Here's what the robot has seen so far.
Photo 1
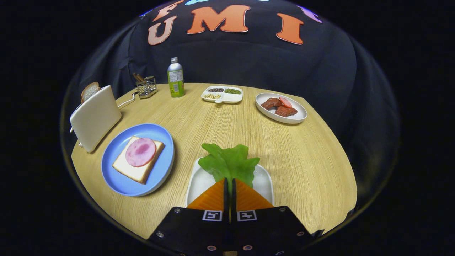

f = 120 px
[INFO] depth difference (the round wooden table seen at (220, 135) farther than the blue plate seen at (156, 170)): 4.0 inches.
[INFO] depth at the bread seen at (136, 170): 6.0 inches.
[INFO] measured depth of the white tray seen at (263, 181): 7.0 inches.
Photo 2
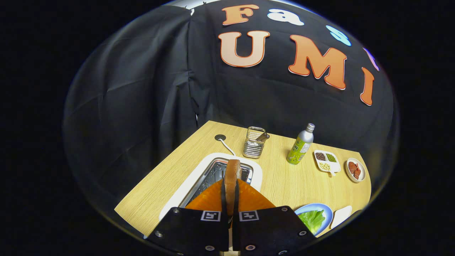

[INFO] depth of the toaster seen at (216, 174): 8.1 inches.
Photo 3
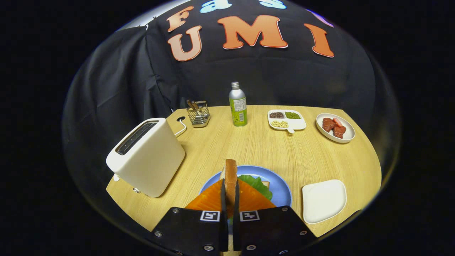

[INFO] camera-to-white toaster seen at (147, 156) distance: 8.3 inches.
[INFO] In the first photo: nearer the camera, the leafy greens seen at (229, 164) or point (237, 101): The leafy greens seen at (229, 164).
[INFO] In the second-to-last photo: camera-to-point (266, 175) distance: 14.6 inches.
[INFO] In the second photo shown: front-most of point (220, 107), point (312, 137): Point (312, 137).
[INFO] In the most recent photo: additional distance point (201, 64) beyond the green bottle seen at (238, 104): 8.4 inches.
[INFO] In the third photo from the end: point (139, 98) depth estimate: 17.5 inches.
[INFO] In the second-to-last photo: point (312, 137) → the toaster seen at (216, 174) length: 14.2 inches.
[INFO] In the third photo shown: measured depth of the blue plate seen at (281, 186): 8.8 inches.
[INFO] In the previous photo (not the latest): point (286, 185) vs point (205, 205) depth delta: 9.8 inches.
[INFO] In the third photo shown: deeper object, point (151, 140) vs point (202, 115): Point (202, 115).
